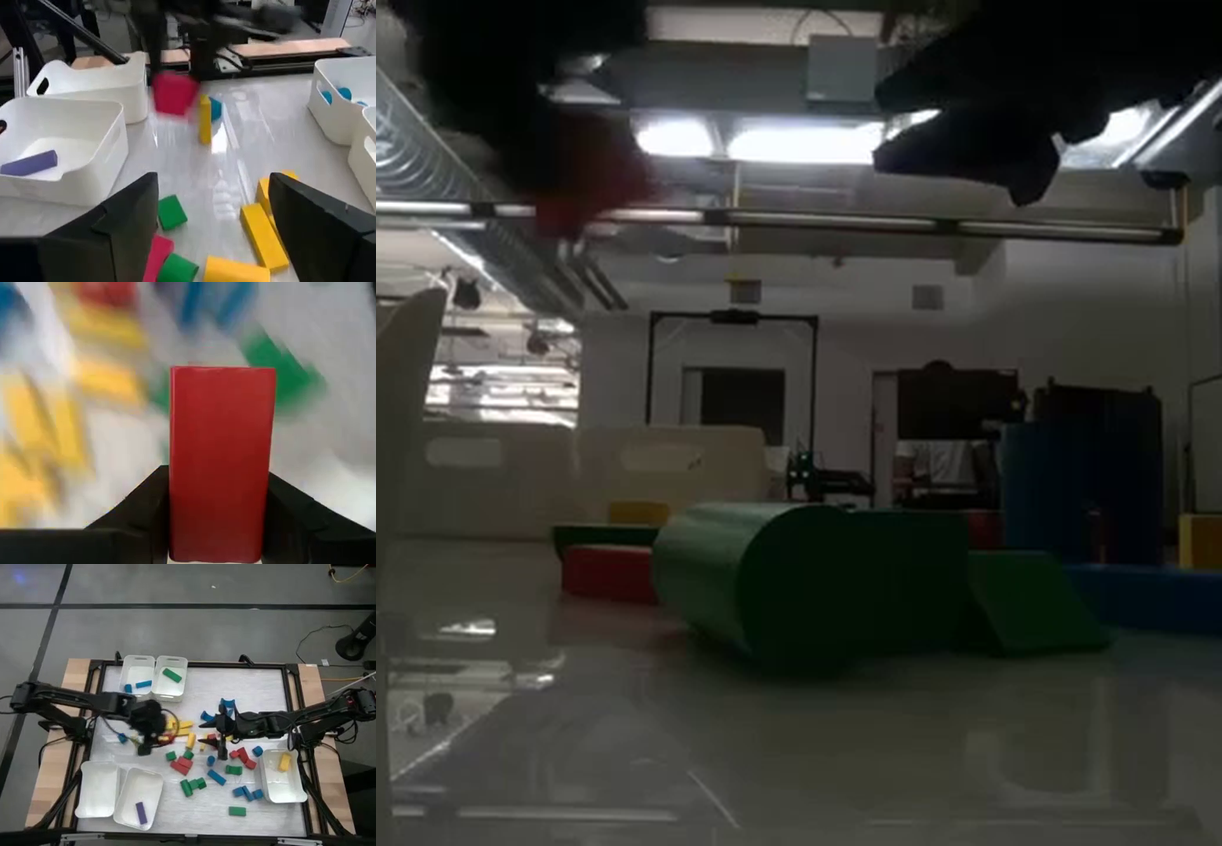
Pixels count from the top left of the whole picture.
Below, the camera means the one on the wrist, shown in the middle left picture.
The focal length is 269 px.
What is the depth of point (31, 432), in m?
0.230
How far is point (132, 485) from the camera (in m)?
0.248
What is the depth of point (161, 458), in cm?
25.9
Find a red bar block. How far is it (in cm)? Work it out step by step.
Location: (222, 464)
Edges: (221, 562), (223, 367)
Span in the image = sqrt((223 - 221)**2 + (562 - 367)**2) = 195 px
True span ~ 5.8 cm
Depth = focal length * true span / span in the image = 269 * 5.8 / 195 = 8.0 cm
